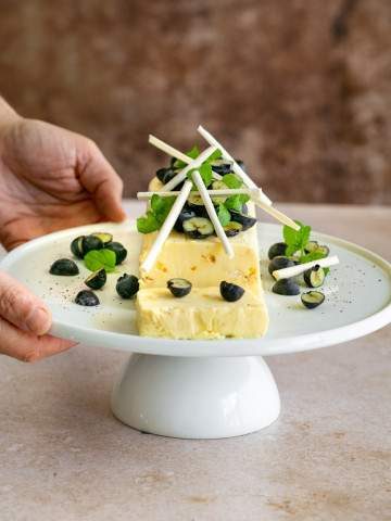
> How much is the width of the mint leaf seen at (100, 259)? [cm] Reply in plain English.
Approximately 1.4 centimetres.
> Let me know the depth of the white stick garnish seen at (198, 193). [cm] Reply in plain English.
111.5 centimetres or so.
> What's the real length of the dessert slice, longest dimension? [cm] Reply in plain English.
9.0 centimetres.
